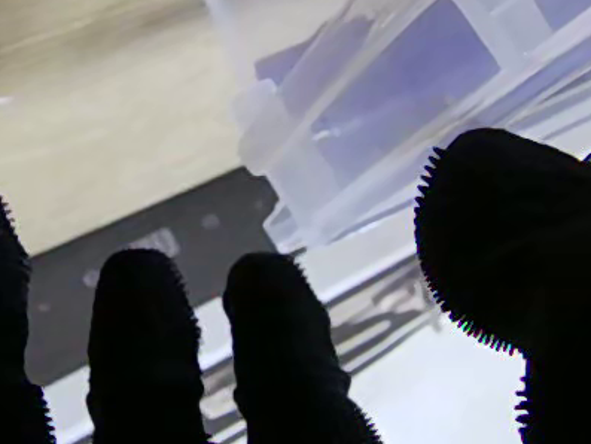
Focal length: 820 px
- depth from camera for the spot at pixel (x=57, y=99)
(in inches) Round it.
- 9 in
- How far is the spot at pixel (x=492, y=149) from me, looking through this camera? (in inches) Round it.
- 4 in
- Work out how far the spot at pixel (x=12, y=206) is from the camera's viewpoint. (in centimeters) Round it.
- 32 cm
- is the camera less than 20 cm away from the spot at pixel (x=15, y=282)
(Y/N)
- Y
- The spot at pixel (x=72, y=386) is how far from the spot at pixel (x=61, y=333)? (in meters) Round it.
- 0.03 m
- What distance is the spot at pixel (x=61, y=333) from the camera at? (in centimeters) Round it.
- 44 cm
